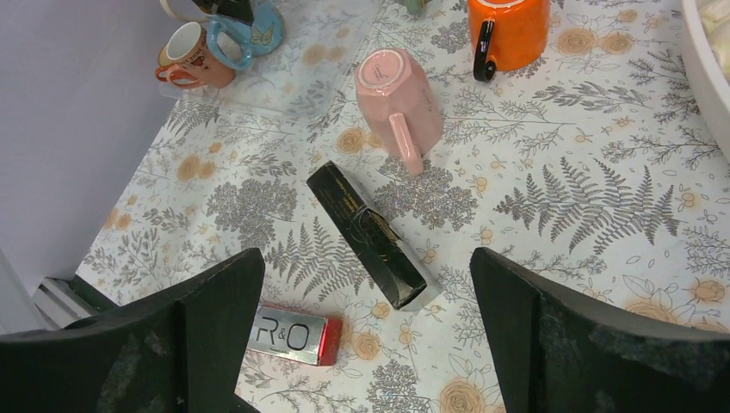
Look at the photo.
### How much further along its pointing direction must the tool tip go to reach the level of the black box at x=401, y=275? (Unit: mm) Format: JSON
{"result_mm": 97}

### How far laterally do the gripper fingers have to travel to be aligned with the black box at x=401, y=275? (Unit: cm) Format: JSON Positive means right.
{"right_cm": 3.2}

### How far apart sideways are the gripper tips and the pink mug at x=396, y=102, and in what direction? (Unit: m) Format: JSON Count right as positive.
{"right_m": 0.028}

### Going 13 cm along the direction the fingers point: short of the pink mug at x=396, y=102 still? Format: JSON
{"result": true}

